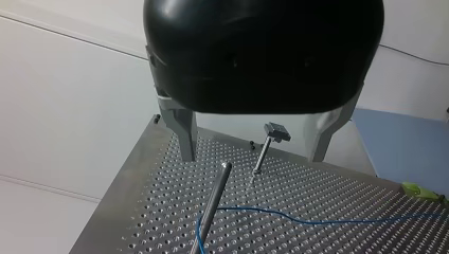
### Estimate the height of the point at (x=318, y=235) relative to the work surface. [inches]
Roughly 0.0 inches.

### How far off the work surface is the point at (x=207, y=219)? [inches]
Roughly 3.5 inches.

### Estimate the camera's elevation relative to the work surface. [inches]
Roughly 11.5 inches.

